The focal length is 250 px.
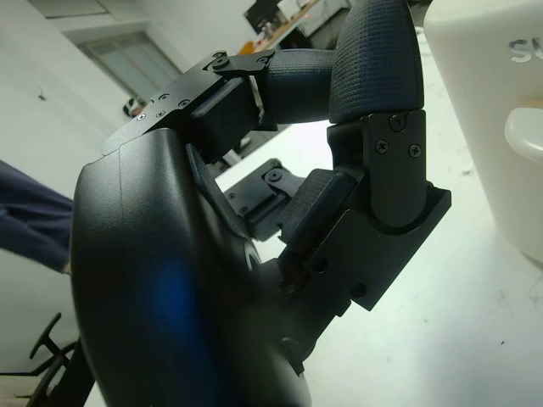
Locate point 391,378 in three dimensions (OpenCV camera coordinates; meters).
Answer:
(0.089, 0.128, 0.176)

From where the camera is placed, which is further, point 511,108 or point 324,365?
point 324,365

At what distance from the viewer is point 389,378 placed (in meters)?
0.176

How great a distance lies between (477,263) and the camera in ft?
0.616

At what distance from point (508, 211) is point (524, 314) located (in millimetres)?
67

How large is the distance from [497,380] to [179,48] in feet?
16.083

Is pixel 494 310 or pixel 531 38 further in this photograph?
pixel 494 310

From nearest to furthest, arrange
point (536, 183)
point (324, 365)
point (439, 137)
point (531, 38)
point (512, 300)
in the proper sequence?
point (531, 38)
point (536, 183)
point (512, 300)
point (324, 365)
point (439, 137)

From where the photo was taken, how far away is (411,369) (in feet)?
0.562

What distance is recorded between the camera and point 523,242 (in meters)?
0.151

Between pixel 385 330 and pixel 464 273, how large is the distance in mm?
74

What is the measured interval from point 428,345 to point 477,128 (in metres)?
0.147

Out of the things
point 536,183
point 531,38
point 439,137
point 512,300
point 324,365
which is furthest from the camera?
point 439,137

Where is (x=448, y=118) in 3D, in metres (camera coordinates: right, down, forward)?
(0.228, -0.098, 0.312)

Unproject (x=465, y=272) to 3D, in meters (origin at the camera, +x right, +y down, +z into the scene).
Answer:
(0.152, 0.057, 0.189)

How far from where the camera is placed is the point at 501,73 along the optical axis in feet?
0.330

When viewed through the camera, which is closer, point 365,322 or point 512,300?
point 512,300

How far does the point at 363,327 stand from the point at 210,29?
4519mm

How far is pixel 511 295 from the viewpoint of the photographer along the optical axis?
0.531 ft

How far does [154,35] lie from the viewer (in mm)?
4122

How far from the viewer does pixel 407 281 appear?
21.4 cm

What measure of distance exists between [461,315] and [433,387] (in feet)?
0.171

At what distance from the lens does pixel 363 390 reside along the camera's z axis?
182 millimetres
